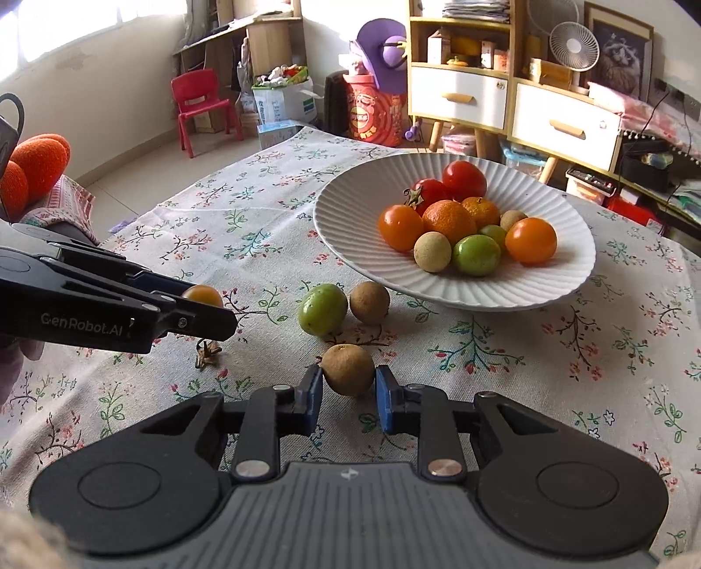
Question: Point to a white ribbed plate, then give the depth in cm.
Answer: 351,219, 23 cm

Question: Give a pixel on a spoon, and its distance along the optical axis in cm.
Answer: no spoon visible

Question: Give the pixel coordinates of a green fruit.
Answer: 322,309

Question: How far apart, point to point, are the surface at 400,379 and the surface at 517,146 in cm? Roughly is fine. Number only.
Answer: 113

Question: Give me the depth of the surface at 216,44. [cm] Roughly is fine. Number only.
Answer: 147

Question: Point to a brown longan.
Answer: 348,370

